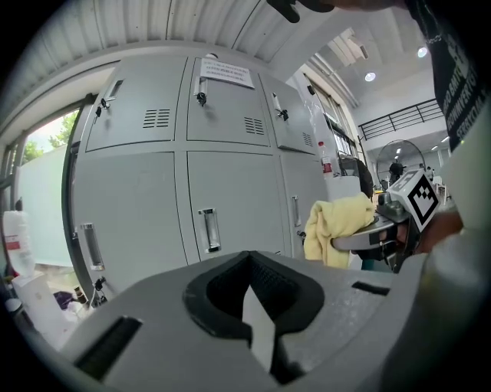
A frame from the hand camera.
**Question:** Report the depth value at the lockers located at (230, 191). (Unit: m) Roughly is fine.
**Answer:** 0.30 m

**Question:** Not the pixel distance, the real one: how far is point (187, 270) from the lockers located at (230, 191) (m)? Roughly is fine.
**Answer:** 0.24 m

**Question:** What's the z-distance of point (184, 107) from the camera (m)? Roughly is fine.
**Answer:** 0.26 m

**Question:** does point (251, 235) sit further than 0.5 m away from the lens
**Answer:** no

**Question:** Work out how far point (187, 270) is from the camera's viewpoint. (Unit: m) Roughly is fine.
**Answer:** 0.07 m

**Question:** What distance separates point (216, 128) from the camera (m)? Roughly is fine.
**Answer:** 0.30 m

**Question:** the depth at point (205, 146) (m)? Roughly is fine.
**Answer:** 0.28 m

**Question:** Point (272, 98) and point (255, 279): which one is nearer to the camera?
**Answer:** point (255, 279)

